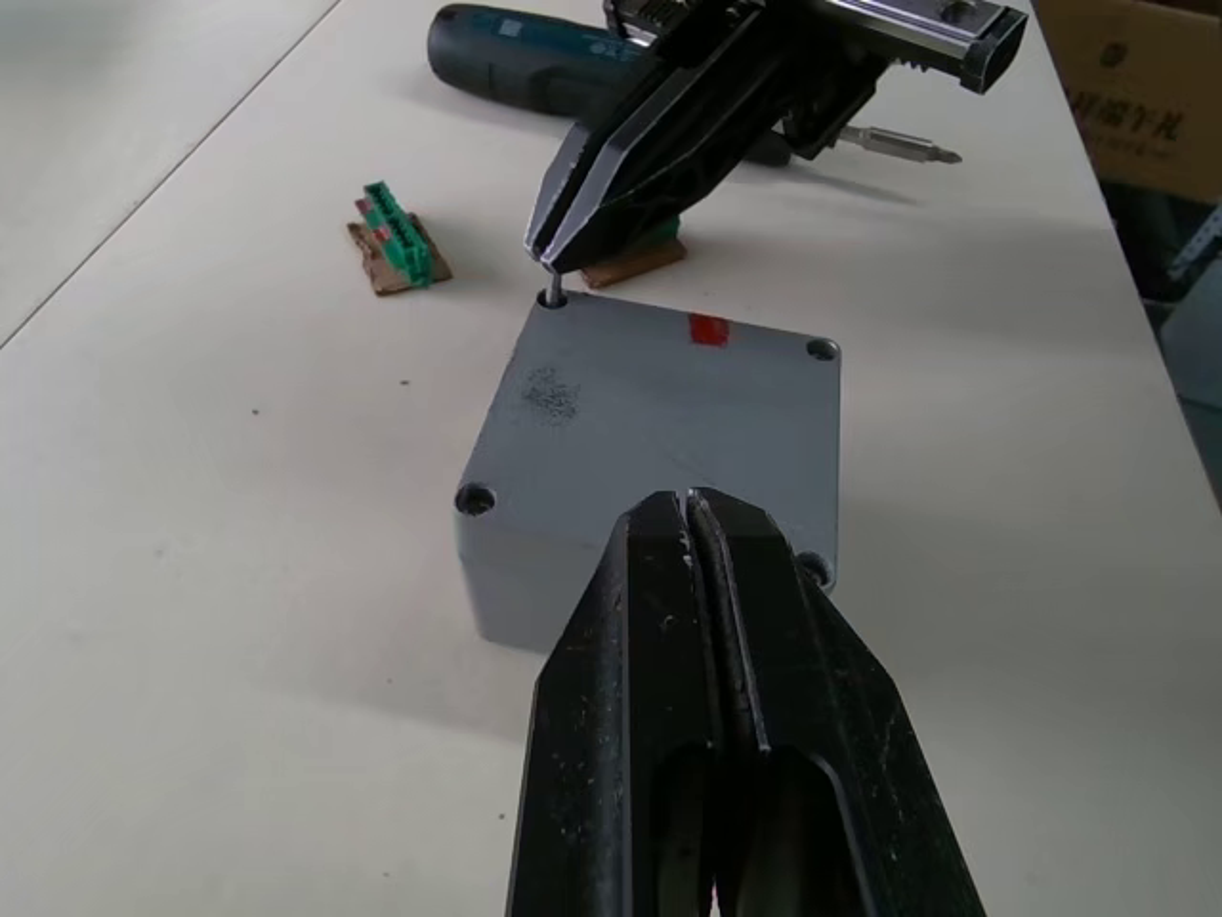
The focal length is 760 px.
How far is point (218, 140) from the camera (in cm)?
31.8
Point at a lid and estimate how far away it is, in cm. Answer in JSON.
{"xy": [669, 413], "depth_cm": 17.1}
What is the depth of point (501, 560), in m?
0.158
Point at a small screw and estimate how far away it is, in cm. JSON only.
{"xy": [552, 291], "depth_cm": 18.4}
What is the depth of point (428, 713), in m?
0.181
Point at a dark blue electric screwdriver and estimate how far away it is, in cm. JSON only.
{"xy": [527, 39], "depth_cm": 32.5}
